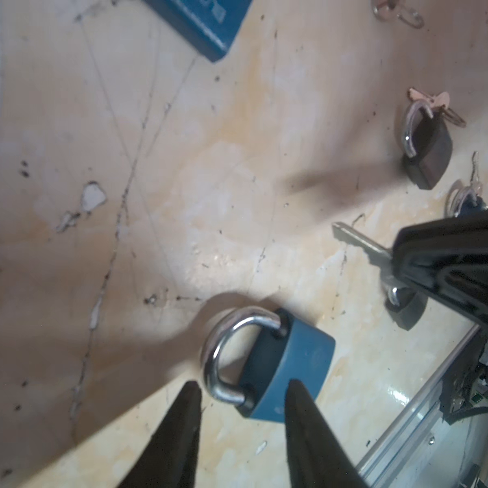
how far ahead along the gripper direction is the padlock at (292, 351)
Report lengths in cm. 2.2
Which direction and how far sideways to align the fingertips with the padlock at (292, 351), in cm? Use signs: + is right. 2.2
